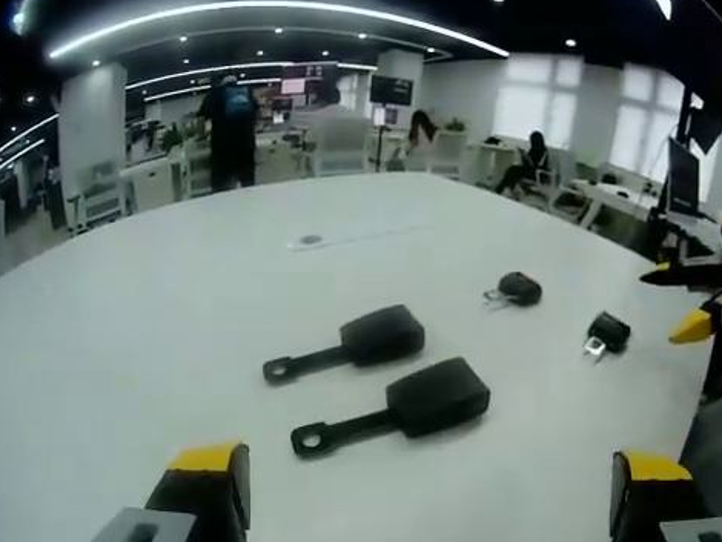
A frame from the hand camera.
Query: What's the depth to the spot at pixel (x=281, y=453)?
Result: 21.3 cm
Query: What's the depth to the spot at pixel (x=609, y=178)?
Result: 352.4 cm
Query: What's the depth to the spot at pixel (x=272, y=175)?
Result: 334.6 cm
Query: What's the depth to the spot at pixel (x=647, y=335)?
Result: 32.0 cm
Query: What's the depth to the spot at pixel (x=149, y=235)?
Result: 66.2 cm
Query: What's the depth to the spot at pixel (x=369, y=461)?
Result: 20.8 cm
